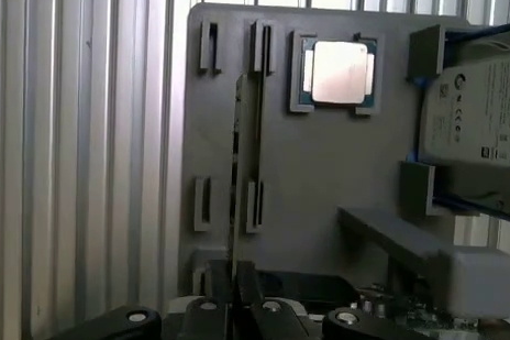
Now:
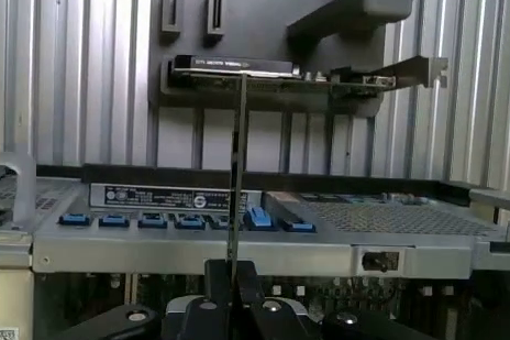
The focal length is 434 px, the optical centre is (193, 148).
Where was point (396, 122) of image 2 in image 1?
hidden
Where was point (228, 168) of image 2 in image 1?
out of view
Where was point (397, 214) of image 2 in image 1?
out of view
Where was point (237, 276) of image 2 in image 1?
on the gripper
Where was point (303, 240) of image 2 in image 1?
out of view
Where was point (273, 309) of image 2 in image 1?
on the gripper
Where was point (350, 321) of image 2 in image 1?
on the gripper
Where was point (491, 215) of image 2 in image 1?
out of view
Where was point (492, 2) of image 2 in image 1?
out of view
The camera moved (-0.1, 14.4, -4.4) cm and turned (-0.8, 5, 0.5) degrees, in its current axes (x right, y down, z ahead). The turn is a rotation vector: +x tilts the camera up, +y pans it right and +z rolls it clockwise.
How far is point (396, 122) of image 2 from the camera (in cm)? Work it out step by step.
Same point in image 1: hidden, so can't triangulate
Estimated depth ~ 39.9 cm
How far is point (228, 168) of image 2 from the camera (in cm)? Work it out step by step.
Same point in image 1: out of view, so can't triangulate
Estimated depth ~ 38.3 cm
